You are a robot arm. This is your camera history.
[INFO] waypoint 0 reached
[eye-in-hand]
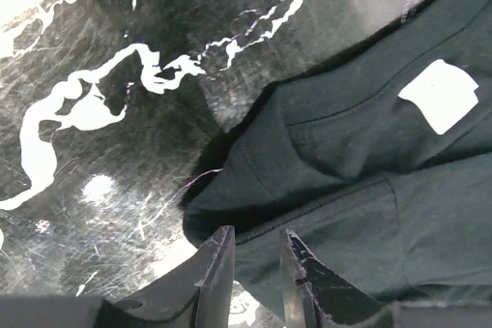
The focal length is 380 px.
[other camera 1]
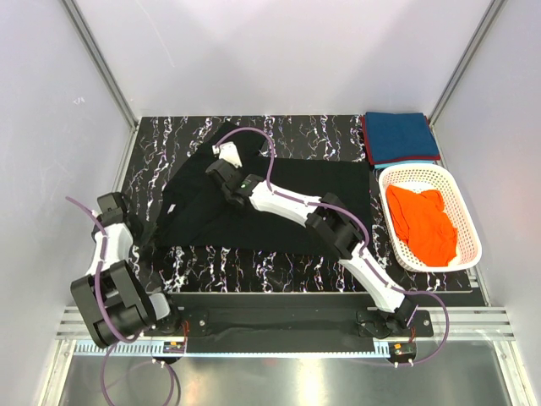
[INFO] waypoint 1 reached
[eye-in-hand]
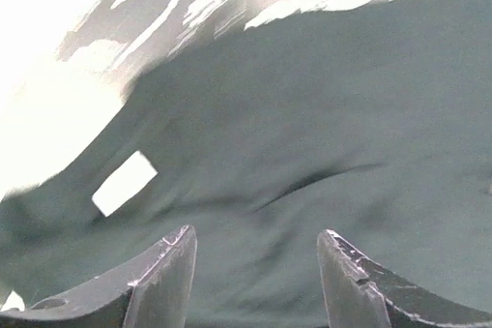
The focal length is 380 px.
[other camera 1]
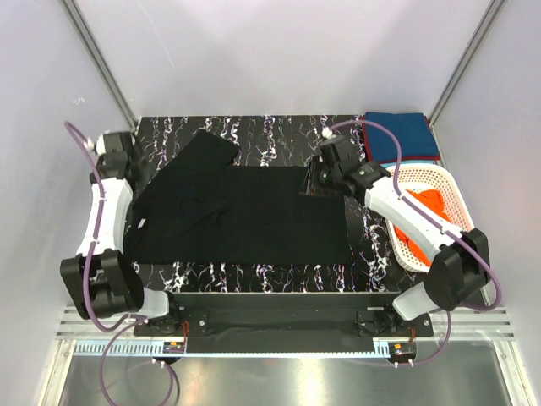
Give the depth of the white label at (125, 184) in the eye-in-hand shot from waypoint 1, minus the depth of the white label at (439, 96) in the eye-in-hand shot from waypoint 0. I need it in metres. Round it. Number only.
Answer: 0.11
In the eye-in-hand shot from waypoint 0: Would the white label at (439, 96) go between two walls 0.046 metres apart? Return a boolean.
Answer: True
